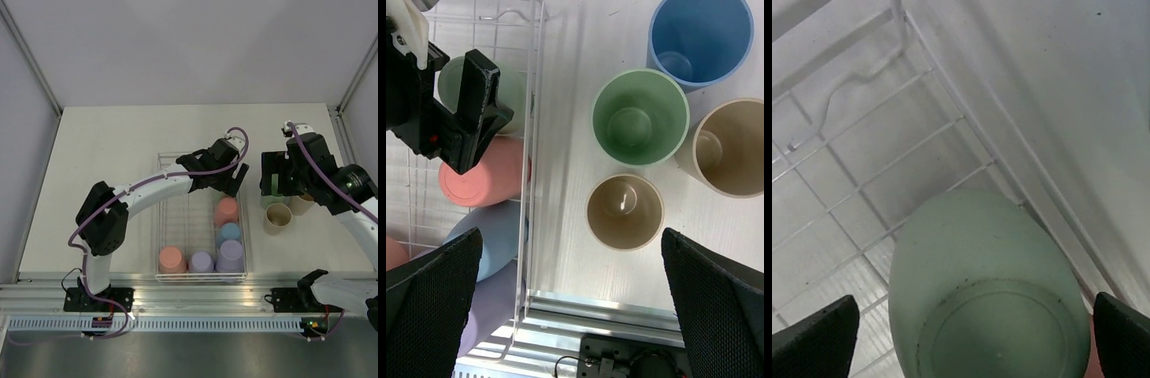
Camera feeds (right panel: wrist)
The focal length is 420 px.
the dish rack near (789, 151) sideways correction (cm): 10 to the left
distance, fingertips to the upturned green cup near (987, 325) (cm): 4
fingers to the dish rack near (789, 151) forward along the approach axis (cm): 11
